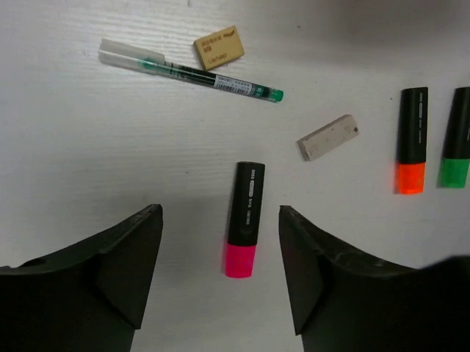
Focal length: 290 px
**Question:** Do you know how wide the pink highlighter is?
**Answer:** 2.5 cm

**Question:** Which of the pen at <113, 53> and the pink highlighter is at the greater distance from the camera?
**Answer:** the pink highlighter

